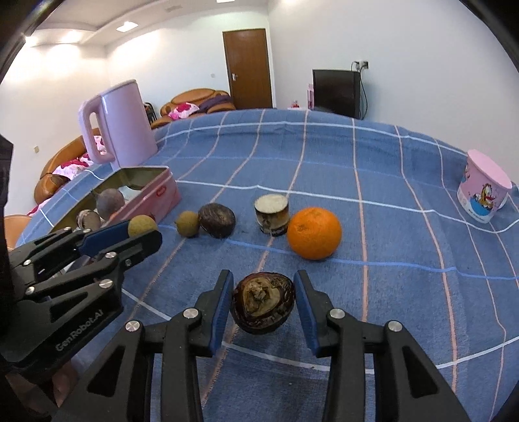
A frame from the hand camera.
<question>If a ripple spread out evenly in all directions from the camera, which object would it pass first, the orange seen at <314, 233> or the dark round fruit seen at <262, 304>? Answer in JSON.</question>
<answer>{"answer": "the dark round fruit"}</answer>
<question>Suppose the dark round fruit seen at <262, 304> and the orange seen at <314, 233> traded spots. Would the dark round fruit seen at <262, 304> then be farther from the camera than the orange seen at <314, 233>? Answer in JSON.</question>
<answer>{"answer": "yes"}</answer>
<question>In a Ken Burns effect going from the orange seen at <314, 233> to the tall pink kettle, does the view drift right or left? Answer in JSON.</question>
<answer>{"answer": "left"}</answer>
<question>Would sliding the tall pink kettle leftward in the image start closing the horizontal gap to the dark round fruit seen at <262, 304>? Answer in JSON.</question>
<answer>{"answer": "no"}</answer>
